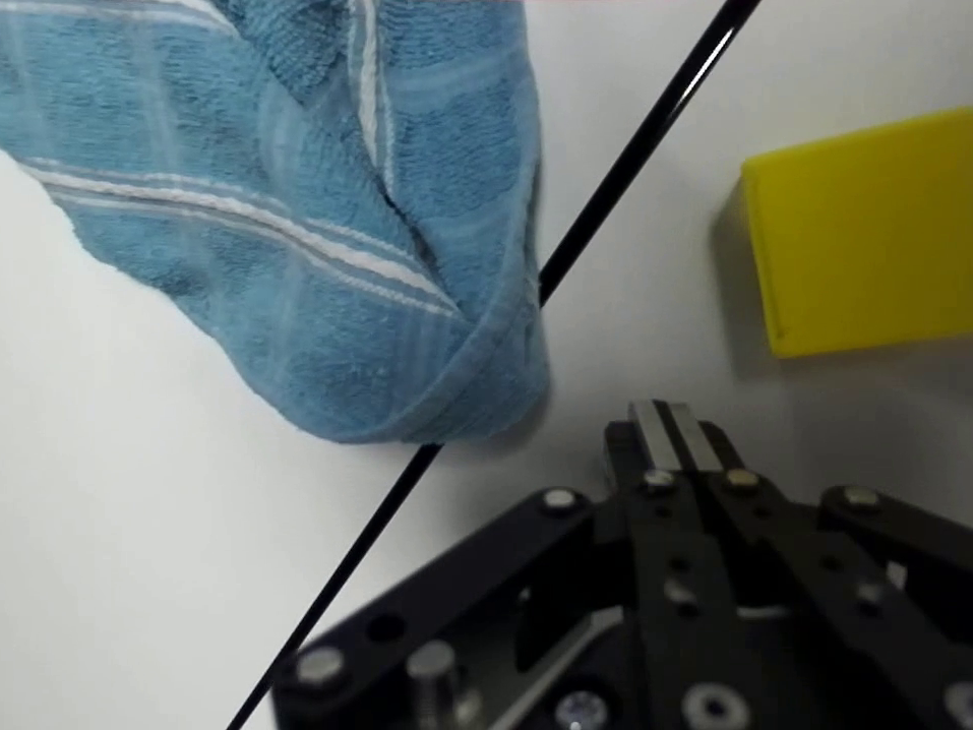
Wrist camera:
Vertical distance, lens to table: 23.0 centimeters
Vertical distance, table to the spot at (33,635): 0.0 centimeters
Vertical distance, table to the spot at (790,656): 14.6 centimeters
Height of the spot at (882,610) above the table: 14.4 centimeters
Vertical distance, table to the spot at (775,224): 4.1 centimeters
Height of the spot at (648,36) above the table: 0.0 centimeters
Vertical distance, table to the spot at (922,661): 15.3 centimeters
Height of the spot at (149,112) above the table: 5.1 centimeters
